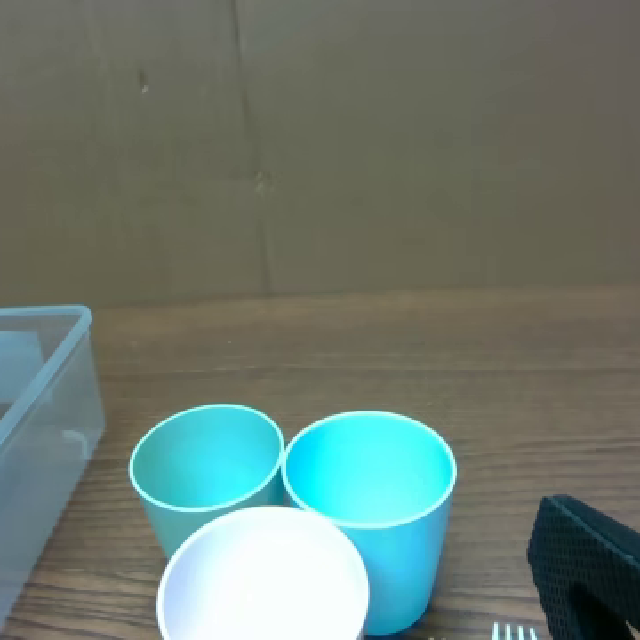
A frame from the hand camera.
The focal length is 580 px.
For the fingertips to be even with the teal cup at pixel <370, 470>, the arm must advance 0.165 m.
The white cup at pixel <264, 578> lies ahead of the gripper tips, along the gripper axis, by 0.089 m.
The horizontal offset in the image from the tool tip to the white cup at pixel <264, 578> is 0.005 m right.
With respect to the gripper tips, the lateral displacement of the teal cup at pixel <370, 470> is 0.061 m right.
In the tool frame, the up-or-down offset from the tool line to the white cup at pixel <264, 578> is 0.113 m down.
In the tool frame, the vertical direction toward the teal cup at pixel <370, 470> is down.
